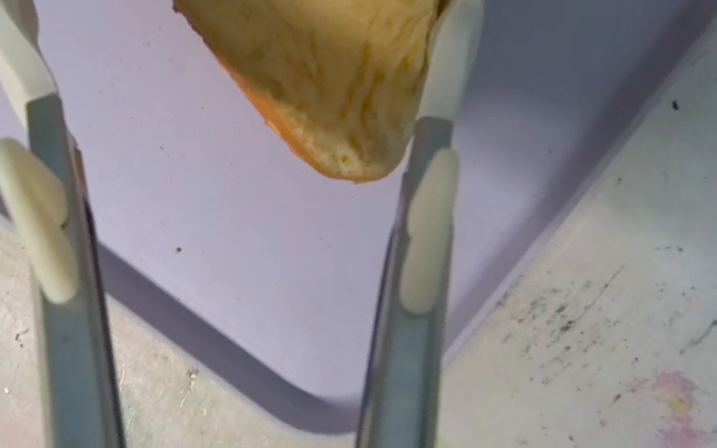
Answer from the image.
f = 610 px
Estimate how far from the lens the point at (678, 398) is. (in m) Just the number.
0.230
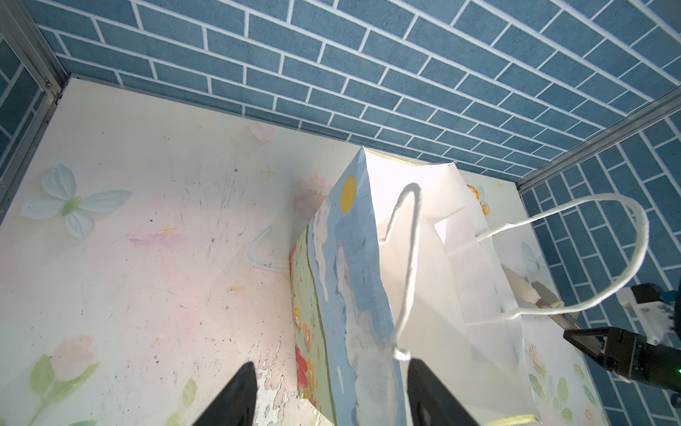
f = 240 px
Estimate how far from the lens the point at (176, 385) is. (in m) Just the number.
0.315
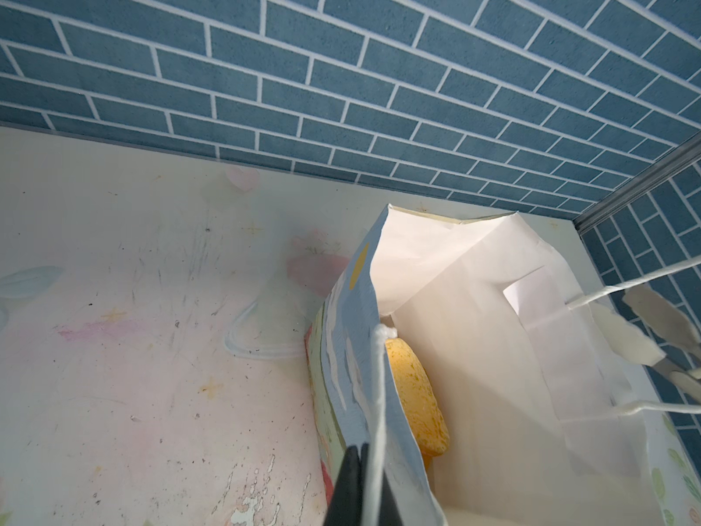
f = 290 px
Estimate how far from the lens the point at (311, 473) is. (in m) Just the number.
0.328
